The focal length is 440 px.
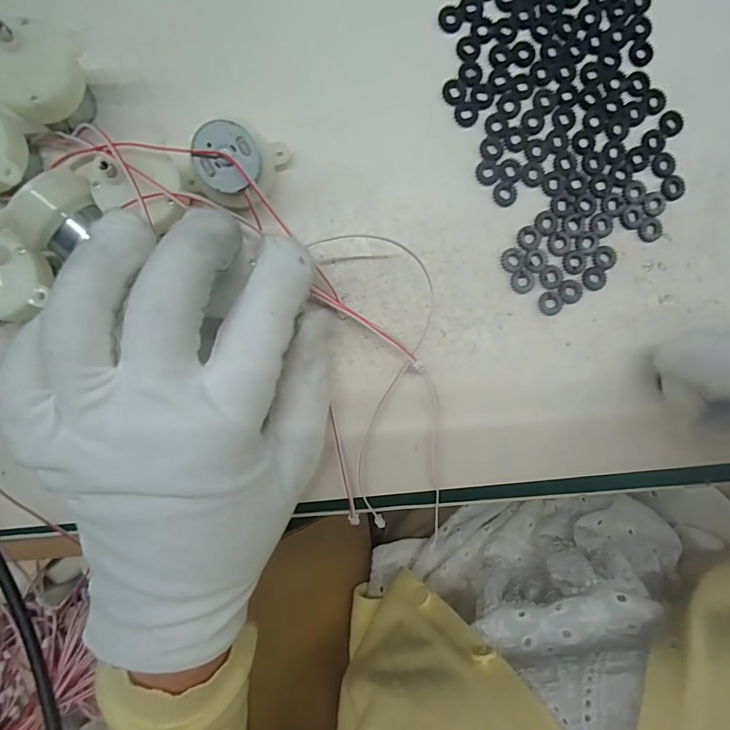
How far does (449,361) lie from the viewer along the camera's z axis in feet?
0.645

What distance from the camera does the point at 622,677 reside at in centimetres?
18.0

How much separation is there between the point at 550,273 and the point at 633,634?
0.591 feet

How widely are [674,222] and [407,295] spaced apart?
125 mm

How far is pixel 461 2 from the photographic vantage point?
0.197 m

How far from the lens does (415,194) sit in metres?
0.199

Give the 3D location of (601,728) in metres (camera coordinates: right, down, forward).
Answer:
(0.095, 0.146, 0.167)

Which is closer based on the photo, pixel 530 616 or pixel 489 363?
pixel 489 363

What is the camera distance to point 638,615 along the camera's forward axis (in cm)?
21.7

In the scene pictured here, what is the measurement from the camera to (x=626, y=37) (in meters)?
0.198

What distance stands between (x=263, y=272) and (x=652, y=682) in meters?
0.227

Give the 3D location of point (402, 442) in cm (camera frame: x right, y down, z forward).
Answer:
(1.7, 3.6, 19.8)

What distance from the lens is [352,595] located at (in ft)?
1.059

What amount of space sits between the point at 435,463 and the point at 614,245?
127mm

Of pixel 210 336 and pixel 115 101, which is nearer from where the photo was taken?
pixel 210 336

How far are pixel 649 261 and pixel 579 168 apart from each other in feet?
0.172

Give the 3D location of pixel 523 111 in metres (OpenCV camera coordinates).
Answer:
(0.070, -0.111, 0.198)

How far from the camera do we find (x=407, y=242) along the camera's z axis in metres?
0.198

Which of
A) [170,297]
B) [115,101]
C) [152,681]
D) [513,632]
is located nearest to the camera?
[170,297]

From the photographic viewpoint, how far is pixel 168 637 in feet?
0.531

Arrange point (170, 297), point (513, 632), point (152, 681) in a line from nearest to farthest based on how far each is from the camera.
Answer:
1. point (170, 297)
2. point (152, 681)
3. point (513, 632)

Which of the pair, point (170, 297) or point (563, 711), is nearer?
point (170, 297)

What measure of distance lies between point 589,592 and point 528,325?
15.5cm
